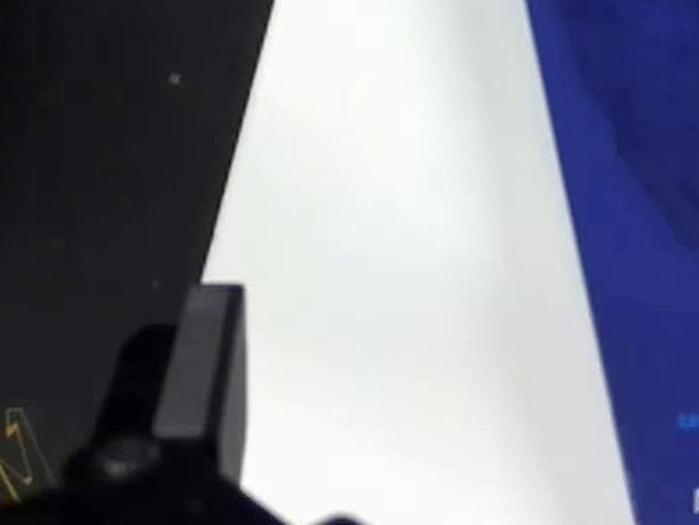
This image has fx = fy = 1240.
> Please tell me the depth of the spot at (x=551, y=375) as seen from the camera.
12.6 inches
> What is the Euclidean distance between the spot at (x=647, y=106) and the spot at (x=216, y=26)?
4.7 inches
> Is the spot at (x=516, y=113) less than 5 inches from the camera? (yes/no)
no
